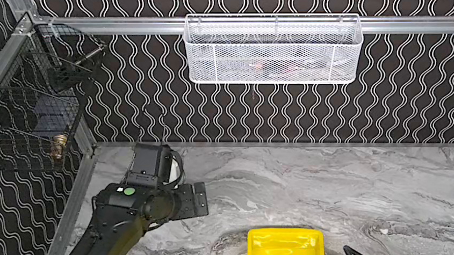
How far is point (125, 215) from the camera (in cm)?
55.9
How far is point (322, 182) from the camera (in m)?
1.14
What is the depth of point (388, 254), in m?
1.00
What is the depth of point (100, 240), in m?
0.52
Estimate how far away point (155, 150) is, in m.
0.64
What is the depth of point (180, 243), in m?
1.02
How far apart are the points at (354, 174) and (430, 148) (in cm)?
26.4
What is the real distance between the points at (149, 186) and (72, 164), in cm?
66.8
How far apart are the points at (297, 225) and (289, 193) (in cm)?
11.1
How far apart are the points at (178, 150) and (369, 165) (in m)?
0.58
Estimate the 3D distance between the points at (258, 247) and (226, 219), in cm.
12.9
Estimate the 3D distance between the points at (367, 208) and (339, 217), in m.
0.09
